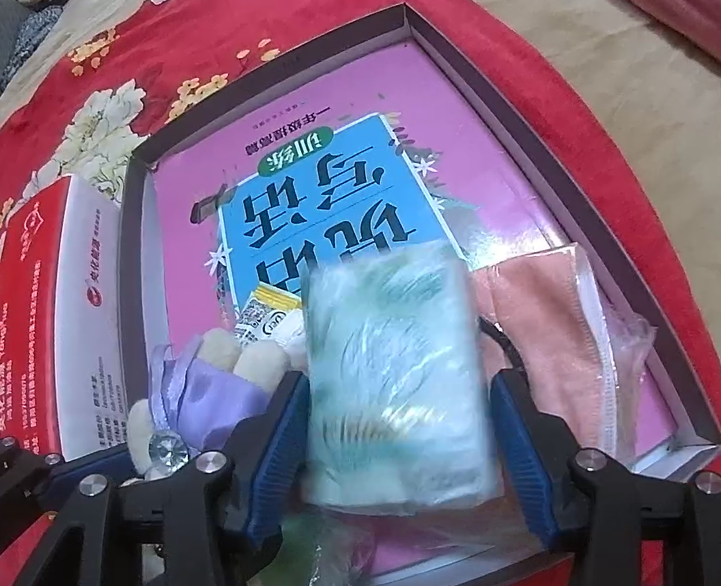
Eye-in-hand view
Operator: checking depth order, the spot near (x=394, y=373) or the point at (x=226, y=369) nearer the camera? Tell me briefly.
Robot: That would be the spot near (x=394, y=373).
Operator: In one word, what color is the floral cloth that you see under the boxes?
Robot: Red
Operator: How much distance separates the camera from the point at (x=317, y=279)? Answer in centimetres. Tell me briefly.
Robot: It's about 13.1 centimeters away.
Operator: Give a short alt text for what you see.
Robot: Gripper holding a pale pack over a cluttered box
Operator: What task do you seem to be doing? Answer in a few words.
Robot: Moving a plastic-wrapped pack with the gripper
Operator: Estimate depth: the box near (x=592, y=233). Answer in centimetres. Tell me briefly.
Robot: Roughly 15.0 centimeters from the viewpoint.
